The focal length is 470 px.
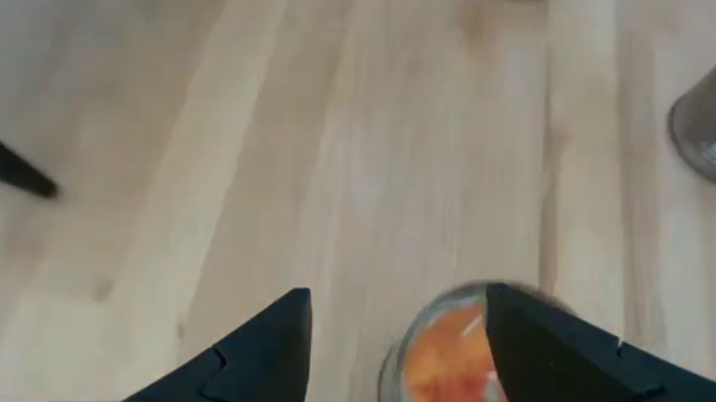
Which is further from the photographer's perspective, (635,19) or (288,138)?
(635,19)

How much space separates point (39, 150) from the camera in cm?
28.5

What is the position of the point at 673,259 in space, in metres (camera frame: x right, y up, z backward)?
(0.180, -0.034, -0.264)

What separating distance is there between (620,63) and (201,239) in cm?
29.9

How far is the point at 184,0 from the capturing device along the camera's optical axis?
338 mm

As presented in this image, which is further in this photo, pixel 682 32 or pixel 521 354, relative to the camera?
pixel 682 32

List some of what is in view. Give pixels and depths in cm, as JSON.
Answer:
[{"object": "jar", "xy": [450, 386], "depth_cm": 16.8}]

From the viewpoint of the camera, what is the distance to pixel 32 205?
0.882 feet

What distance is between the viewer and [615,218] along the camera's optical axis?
10.77 inches

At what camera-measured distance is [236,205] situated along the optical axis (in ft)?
0.89

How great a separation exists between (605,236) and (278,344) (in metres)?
0.25

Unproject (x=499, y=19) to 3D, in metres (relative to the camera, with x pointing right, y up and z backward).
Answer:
(0.100, 0.129, -0.336)

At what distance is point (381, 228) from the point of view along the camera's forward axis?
0.880ft

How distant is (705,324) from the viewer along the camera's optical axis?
0.816 ft

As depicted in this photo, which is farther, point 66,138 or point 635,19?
point 635,19

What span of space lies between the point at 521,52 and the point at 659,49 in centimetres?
9.7

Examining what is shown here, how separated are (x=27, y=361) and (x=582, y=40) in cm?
39.4

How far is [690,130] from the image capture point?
28.2 centimetres
